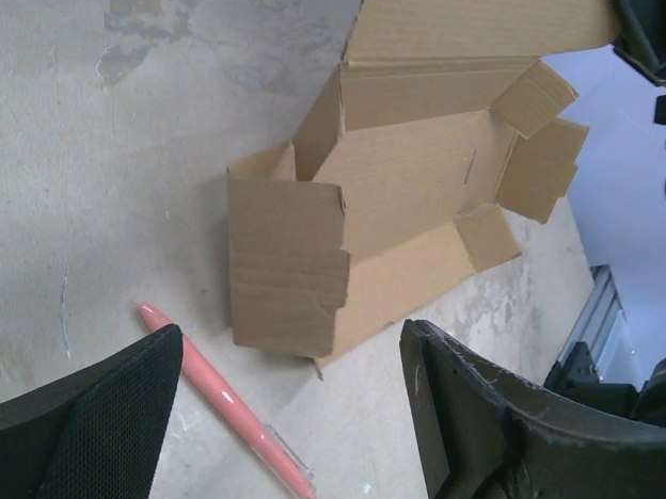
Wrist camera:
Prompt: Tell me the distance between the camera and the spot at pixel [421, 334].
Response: 13.3 centimetres

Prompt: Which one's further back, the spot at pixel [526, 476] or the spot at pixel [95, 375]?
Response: the spot at pixel [95, 375]

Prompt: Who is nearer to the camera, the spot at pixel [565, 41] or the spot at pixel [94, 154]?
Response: the spot at pixel [94, 154]

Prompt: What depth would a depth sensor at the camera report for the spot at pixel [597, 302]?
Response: 65.9 centimetres

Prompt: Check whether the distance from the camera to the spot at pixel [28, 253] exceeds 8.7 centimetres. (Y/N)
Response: Y

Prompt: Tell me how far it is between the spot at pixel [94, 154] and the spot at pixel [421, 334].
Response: 16.6 centimetres

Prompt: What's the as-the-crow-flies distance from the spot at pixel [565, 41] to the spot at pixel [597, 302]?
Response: 49.2 centimetres

